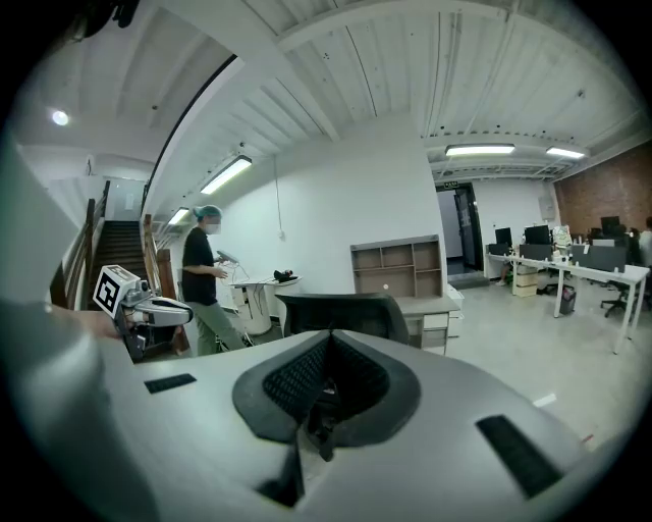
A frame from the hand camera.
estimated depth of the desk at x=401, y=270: 155.6 centimetres.
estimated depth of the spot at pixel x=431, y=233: 143.0 centimetres.
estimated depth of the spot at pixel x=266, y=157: 222.4 centimetres.
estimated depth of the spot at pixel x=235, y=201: 262.8 centimetres.
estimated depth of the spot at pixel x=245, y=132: 154.8 centimetres.
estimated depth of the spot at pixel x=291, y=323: 43.5 centimetres.
